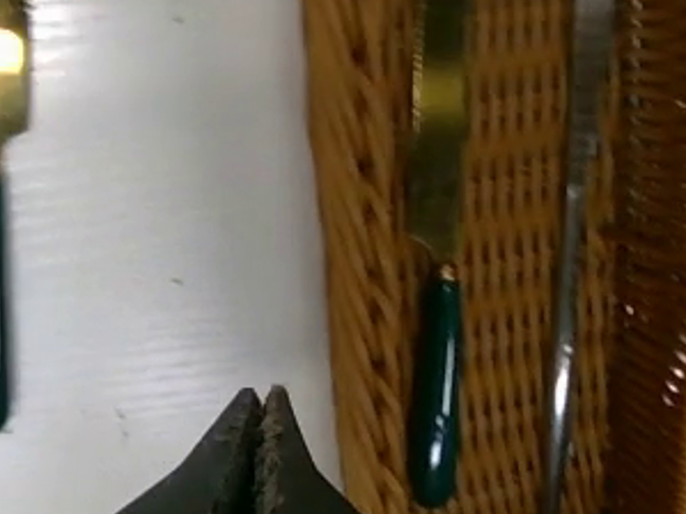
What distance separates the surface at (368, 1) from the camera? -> 21.0 cm
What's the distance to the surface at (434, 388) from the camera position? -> 29.1 cm
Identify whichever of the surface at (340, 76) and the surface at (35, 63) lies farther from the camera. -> the surface at (35, 63)
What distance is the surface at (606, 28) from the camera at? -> 28.0 cm
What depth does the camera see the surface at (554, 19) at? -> 27.7 cm
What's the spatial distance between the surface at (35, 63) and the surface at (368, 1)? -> 10.0 cm
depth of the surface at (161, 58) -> 25.9 cm
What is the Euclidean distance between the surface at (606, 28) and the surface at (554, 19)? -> 1.7 cm
